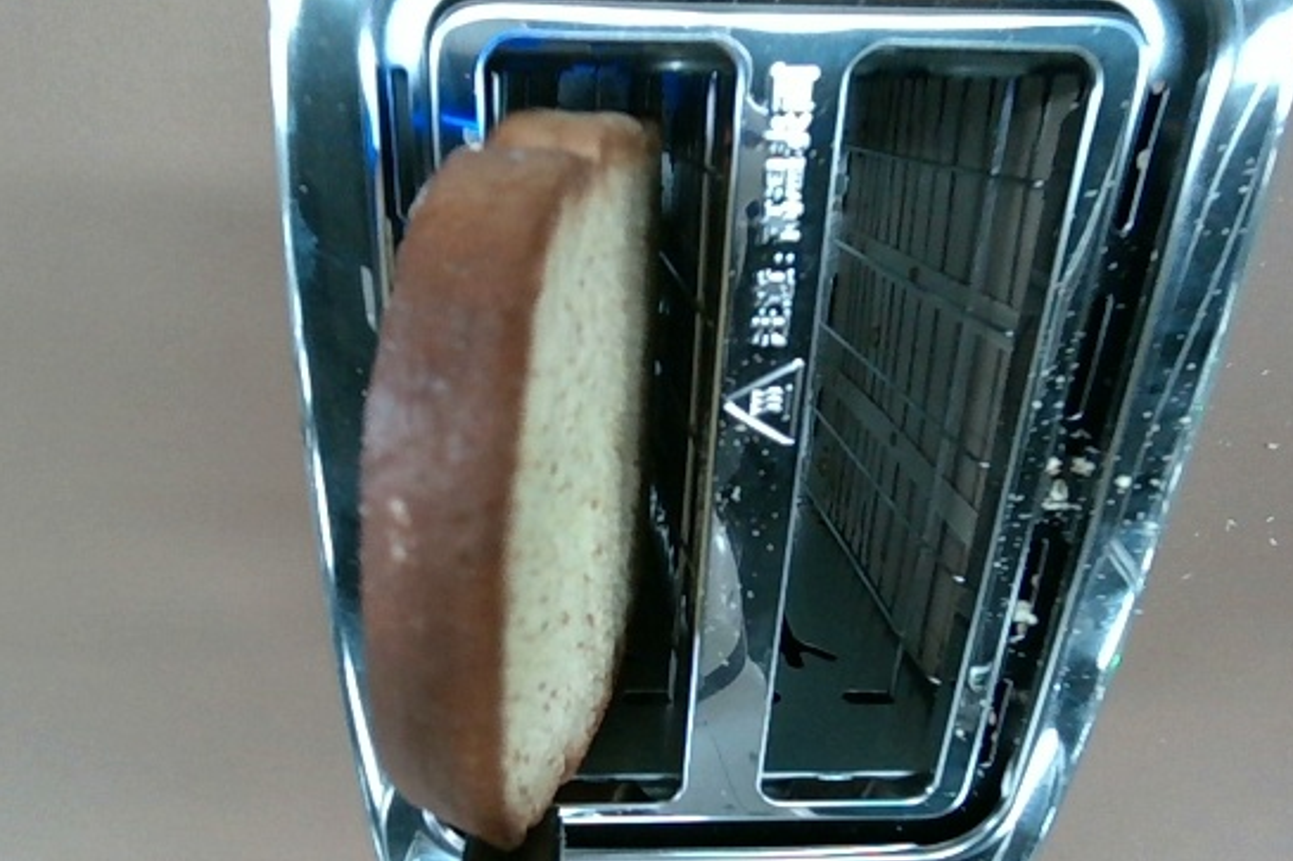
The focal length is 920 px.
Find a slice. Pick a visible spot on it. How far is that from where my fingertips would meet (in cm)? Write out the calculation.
Where the fingertips would meet: pixel (514, 858), depth ≈ 16.4 cm
Slice: pixel (518, 456), depth ≈ 11.4 cm
Ahead = object depth - fingertip depth = 11.4 - 16.4 = -5.0 cm
Right of the fingertips ≈ 0.4 cm
Down from the fingertips ≈ -6.9 cm
Total distance = sqrt(ahead^2 + right^2 + down^2) = sqrt((-5.0)^2 + 0.4^2 + (-6.9)^2) = 8.5 cm
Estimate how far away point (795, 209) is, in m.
0.14
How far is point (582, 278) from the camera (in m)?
0.12
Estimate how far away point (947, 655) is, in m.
0.18
